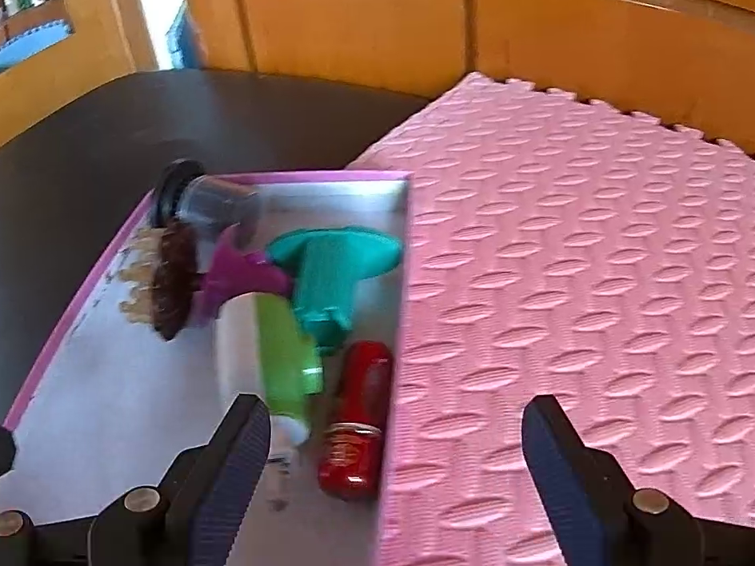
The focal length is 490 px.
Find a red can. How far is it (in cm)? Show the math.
Position in the image: (354, 436)
Endpoints: (332, 416), (386, 423)
Apparent span = √((386 - 332)² + (423 - 416)²) = 54 px
Real span ≈ 2.2 cm
Depth = focal length × real span / apparent span = 490 × 2.2 / 54 = 20.0 cm
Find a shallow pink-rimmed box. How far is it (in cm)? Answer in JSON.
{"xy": [109, 403], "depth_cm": 22.3}
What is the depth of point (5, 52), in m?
1.447
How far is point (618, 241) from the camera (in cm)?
29.9
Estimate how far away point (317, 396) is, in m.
0.222
